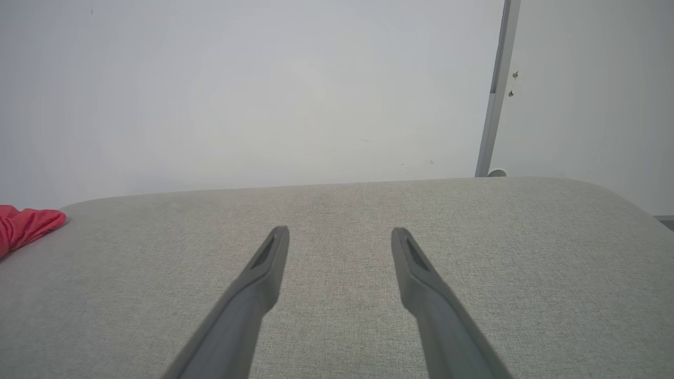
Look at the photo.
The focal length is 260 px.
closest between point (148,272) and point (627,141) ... point (148,272)
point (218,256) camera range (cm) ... 30.6
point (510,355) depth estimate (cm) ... 18.8
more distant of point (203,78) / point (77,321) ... point (203,78)
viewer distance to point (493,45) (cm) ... 48.0
